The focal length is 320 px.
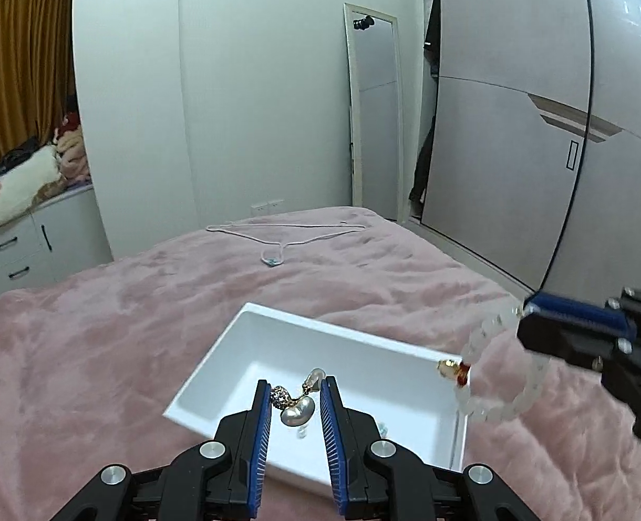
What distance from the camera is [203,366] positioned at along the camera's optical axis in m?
0.320

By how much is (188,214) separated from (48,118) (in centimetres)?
108.1

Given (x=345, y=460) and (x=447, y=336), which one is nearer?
(x=345, y=460)

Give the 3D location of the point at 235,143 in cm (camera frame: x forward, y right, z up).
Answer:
(126.0, -34.1, 50.0)

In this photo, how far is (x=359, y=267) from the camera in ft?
2.154

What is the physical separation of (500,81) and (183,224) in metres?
1.678

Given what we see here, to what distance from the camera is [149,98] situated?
932 mm

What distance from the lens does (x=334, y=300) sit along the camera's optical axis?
21.98 inches

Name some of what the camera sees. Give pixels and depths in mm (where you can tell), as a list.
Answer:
- white tray (398, 354): 350 mm
- pink blanket (51, 367): 360 mm
- thin white necklace (282, 241)
- pearl earring (294, 404)

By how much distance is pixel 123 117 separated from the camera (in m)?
0.905

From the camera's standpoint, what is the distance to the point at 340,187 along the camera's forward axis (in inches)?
67.28

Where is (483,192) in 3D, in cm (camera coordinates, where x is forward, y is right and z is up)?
(160.0, 89.6, 40.1)

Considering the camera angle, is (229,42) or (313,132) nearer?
(229,42)

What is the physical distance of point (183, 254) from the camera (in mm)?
679

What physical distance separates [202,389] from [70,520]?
1.024 feet

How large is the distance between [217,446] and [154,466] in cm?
32.8

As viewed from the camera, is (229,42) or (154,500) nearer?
(154,500)

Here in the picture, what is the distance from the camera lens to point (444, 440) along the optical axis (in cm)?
31.7
